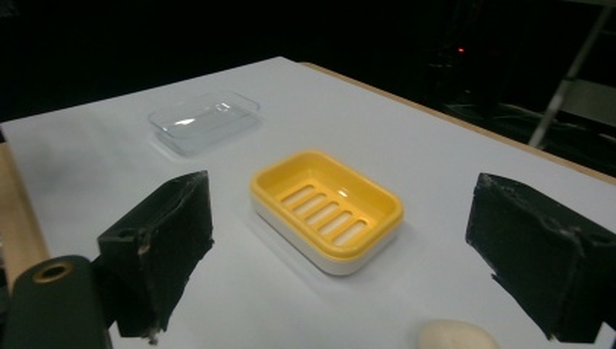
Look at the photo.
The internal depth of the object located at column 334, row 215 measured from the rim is 3 cm.
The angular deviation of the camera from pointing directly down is 53°.
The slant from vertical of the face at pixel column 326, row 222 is 88°.
